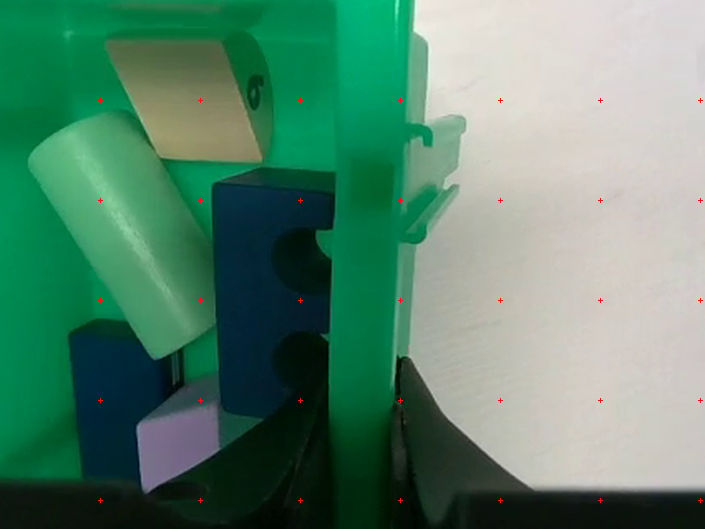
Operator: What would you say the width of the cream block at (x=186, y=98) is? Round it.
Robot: roughly 3 centimetres
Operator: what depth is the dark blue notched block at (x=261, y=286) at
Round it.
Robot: roughly 15 centimetres
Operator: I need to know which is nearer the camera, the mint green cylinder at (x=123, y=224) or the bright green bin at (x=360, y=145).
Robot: the bright green bin
